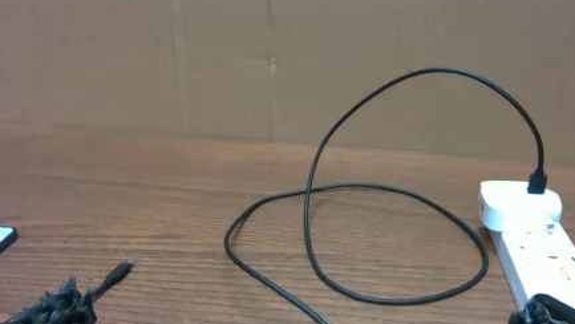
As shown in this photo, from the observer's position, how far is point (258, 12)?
0.598 metres

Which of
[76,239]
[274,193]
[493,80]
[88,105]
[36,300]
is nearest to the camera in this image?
[36,300]

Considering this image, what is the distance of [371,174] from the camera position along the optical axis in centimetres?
55.5

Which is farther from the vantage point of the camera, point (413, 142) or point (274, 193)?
point (413, 142)

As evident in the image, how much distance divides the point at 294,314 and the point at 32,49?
0.621 metres

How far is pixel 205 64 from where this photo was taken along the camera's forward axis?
0.645 m

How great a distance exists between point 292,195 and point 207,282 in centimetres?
16.3

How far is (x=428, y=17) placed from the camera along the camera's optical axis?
1.795ft

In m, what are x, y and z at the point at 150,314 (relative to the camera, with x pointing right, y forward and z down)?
(-0.108, 0.351, 0.121)

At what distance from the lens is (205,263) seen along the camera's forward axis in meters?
0.405

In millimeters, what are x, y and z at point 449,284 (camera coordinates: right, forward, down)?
(141, 365, 106)

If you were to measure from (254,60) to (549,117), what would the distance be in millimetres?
414

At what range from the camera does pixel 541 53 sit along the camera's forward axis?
529mm

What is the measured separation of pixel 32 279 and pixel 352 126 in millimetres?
424

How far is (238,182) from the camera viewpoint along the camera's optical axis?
0.543 meters

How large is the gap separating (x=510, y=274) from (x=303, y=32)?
39.9 cm

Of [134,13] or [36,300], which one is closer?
[36,300]

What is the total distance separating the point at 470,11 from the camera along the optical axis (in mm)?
531

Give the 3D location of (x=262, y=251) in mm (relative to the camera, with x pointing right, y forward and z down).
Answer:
(-23, 418, 86)

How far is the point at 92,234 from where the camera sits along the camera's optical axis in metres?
0.452

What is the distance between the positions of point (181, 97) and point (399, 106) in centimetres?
33.0

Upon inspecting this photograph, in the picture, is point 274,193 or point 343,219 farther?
point 274,193

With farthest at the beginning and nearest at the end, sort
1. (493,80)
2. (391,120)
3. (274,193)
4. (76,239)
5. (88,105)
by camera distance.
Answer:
1. (88,105)
2. (391,120)
3. (493,80)
4. (274,193)
5. (76,239)
